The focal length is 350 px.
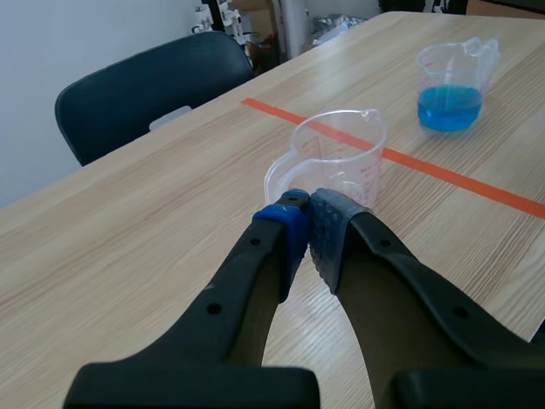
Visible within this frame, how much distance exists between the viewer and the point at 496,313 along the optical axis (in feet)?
0.864

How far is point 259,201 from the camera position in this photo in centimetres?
41.9

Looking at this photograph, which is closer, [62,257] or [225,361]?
[225,361]

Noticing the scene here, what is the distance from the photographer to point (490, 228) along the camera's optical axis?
0.324 meters

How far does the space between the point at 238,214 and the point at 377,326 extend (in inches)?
13.33

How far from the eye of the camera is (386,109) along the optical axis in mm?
526

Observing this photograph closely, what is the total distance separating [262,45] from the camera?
2.458 m

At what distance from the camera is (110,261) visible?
1.271 ft

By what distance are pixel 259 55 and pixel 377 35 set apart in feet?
5.971

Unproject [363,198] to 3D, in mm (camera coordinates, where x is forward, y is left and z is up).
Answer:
(351, -93, 6)

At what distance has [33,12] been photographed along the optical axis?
4.761ft

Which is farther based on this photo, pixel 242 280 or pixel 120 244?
pixel 120 244

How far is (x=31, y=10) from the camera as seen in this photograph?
1443 millimetres

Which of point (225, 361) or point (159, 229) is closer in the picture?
point (225, 361)

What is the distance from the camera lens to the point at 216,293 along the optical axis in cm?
6.2

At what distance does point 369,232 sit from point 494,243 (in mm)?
295

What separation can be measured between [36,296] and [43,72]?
1.564 metres

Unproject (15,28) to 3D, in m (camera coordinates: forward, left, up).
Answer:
(1.426, 1.057, 0.724)

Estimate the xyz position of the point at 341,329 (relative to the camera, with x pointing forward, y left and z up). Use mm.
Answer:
(278, -57, -102)

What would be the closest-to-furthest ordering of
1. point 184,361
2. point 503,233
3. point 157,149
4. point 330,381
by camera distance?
point 184,361, point 330,381, point 503,233, point 157,149

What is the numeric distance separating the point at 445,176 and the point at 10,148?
1818mm

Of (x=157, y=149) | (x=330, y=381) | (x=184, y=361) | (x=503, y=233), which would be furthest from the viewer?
(x=157, y=149)

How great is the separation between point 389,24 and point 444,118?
0.517 meters
